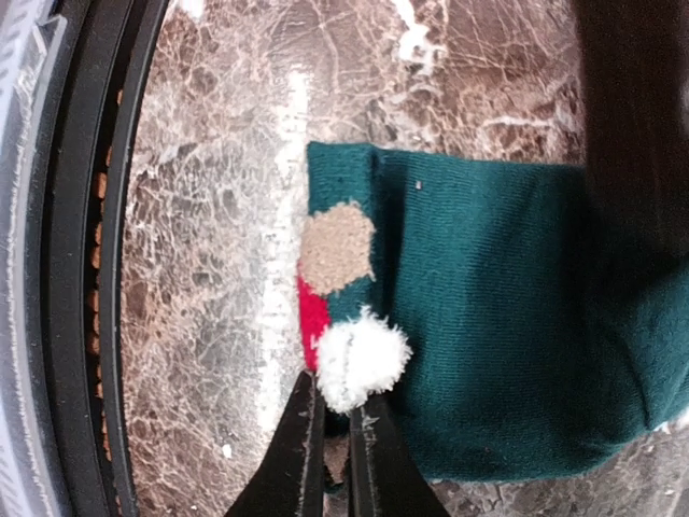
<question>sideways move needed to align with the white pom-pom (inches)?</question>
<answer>Seen from the wrist camera, the white pom-pom is offset from the fingertips by 0.2 inches to the right.</answer>
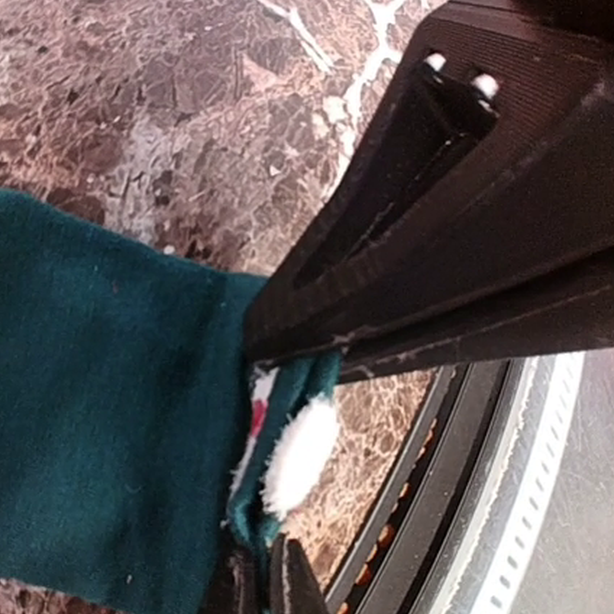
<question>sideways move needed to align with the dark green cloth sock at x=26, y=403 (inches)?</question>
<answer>Seen from the wrist camera, the dark green cloth sock is offset from the fingertips by 2.0 inches to the left.</answer>
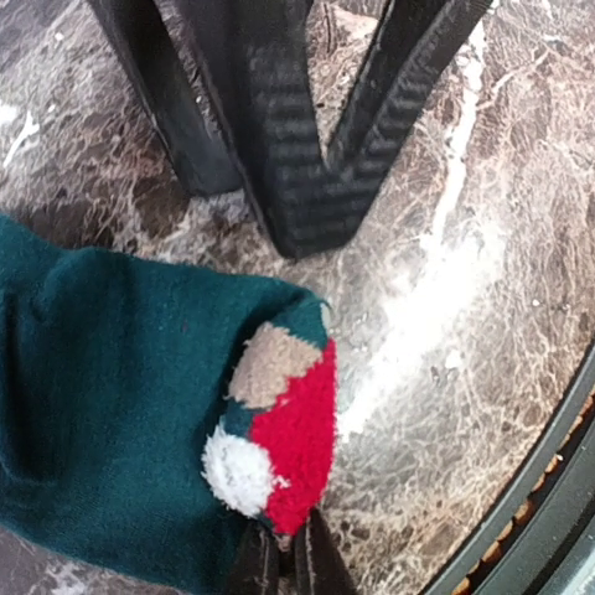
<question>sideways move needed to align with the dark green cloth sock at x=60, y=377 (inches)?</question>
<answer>Seen from the wrist camera, the dark green cloth sock is offset from the fingertips by 2.1 inches to the left.</answer>
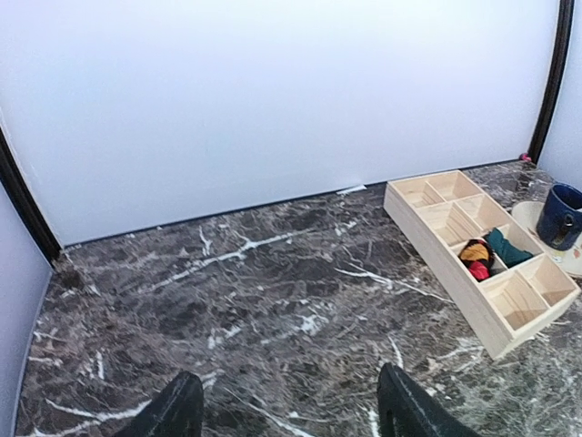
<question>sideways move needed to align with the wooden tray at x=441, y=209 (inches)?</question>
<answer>Seen from the wrist camera, the wooden tray at x=441, y=209 is offset from the fingertips by 9.6 inches to the right.</answer>
